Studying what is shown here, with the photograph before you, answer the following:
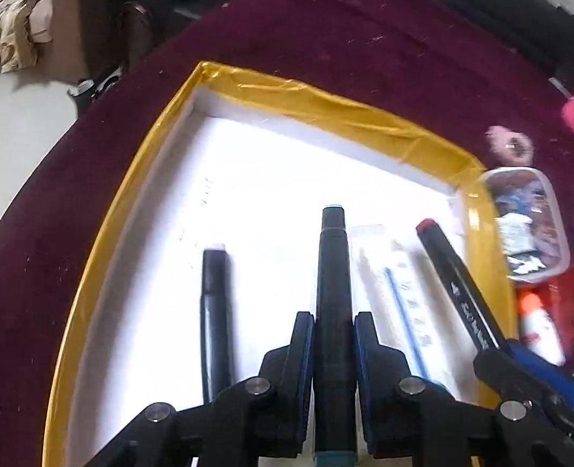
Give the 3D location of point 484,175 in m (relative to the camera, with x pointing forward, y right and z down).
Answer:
(0.231, 0.160, -0.048)

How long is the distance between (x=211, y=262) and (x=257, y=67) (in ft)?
0.624

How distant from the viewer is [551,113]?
405 millimetres

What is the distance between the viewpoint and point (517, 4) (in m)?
0.891

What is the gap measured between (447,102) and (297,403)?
0.353 meters

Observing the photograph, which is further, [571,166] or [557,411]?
[571,166]

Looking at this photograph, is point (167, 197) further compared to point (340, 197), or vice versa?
point (340, 197)

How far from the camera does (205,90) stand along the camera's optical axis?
203 millimetres

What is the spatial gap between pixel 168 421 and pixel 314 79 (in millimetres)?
285

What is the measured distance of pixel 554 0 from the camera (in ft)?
2.858

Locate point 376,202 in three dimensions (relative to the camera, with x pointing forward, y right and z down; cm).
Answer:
(22.2, 6.2, -2.2)

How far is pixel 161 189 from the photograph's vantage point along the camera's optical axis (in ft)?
0.618

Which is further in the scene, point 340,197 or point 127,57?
point 127,57

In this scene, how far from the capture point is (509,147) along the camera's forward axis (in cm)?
27.6

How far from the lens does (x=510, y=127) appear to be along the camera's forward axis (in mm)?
333

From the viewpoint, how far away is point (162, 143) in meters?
0.178

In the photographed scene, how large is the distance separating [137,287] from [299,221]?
0.104 meters
